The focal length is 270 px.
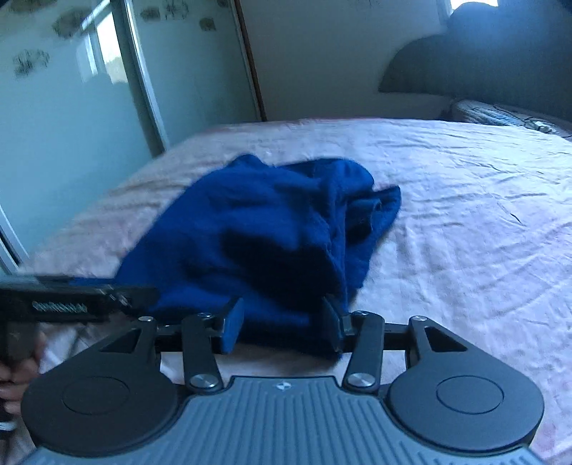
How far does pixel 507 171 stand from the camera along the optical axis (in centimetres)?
29.1

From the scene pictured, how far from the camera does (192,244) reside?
0.734ft

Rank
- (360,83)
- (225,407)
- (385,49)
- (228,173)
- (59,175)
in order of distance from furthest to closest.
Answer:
(360,83) > (385,49) > (59,175) > (228,173) > (225,407)

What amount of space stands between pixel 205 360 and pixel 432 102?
147.8cm

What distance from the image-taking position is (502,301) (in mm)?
146

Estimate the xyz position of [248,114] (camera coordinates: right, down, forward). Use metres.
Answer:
(-0.211, -0.733, 1.451)

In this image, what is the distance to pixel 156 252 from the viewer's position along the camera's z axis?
22.2cm

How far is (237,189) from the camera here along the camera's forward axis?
273 mm

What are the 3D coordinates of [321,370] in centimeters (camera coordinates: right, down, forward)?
(2.3, 8.0, 14.8)

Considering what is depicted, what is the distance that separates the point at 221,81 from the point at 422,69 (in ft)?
3.386

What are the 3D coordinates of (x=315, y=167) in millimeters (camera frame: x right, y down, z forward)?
(37, -83, 303)

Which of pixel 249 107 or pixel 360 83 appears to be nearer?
pixel 360 83

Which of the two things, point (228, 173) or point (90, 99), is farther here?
point (90, 99)

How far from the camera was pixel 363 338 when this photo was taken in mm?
77

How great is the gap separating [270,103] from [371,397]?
170.7cm

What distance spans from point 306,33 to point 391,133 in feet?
3.693

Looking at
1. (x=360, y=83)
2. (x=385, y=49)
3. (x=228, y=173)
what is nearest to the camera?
(x=228, y=173)

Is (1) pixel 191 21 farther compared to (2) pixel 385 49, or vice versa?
(2) pixel 385 49

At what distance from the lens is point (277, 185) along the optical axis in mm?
269

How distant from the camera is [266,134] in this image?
1.981 feet

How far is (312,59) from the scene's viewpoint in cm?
123.0

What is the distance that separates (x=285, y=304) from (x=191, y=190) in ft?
0.585

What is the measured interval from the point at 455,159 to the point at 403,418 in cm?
42.4
